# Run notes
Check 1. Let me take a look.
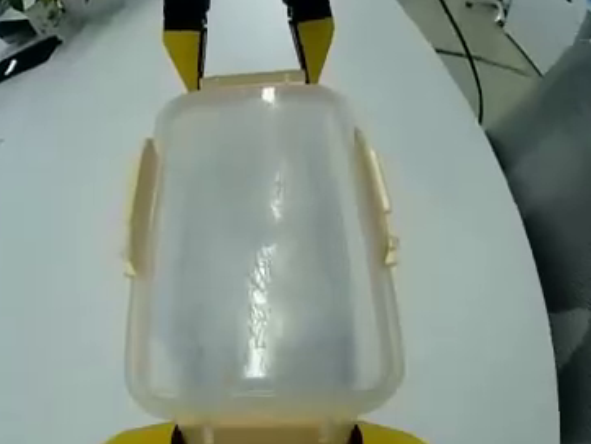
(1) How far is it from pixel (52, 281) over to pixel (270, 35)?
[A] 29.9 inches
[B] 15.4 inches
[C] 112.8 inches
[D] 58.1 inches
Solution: B
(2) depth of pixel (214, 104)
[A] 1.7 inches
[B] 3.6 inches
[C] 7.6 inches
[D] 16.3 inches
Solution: C
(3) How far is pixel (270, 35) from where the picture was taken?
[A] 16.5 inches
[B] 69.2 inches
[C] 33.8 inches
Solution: A
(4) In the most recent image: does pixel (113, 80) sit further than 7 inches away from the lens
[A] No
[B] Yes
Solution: B
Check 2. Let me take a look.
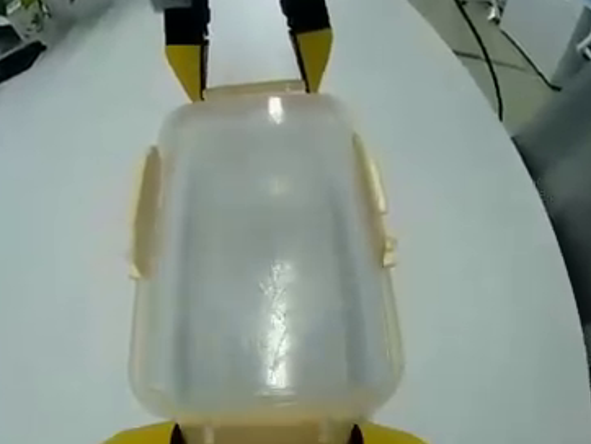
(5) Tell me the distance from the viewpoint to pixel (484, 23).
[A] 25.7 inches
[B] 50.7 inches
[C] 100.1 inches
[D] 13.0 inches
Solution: C
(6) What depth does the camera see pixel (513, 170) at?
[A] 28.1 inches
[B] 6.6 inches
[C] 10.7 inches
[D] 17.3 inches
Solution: C
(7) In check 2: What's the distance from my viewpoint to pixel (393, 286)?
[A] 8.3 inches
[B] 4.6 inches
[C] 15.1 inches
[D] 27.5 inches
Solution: A
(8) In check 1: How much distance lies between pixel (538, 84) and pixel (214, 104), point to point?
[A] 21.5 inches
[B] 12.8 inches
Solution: B
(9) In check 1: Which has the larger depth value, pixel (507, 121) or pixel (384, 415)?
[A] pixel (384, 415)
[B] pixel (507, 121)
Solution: B
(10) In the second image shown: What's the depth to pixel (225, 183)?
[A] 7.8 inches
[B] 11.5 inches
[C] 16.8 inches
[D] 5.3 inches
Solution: A
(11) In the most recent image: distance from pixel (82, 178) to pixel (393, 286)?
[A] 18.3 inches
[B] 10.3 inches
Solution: B
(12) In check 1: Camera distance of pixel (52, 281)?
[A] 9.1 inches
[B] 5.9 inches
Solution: A
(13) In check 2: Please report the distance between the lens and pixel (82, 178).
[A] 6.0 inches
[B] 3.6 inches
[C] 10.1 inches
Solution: C
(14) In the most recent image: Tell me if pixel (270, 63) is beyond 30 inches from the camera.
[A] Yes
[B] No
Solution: B
